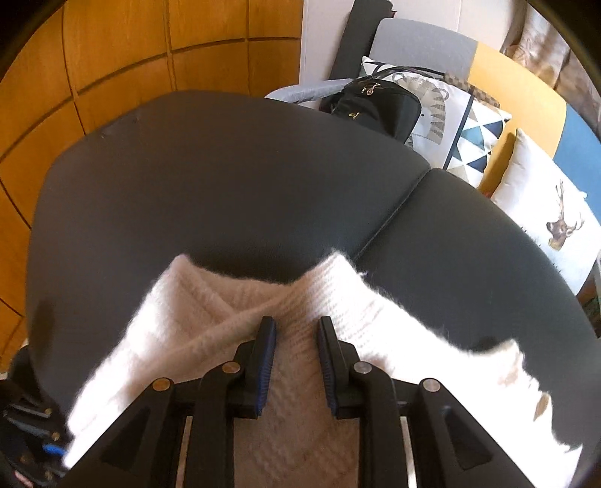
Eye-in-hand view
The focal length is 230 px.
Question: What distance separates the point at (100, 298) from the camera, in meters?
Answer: ~0.136 m

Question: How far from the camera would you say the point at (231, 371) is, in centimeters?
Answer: ~7.3 cm

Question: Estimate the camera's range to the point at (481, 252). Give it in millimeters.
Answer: ~178 mm

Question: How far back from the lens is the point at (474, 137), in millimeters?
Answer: ~422 mm

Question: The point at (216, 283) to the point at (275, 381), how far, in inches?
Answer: ~2.6 in

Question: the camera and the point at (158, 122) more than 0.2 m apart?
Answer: Yes

